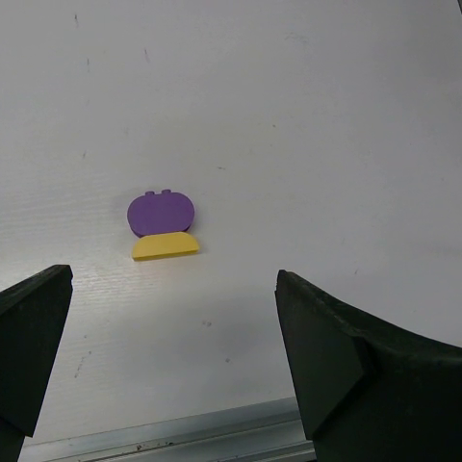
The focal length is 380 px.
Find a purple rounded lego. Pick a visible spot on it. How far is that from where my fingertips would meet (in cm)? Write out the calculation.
Where the fingertips would meet: at (171, 276), depth ≈ 14.9 cm
Purple rounded lego: at (166, 212), depth ≈ 35.6 cm
Ahead = object depth - fingertip depth = 35.6 - 14.9 = 20.7 cm
Right of the fingertips ≈ -1.3 cm
Down from the fingertips ≈ -3.8 cm
Distance = √(ahead² + right² + down²) = √(20.7² + (-1.3)² + (-3.8)²) = 21.1 cm
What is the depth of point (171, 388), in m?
0.36
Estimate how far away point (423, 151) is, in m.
0.42
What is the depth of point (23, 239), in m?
0.37
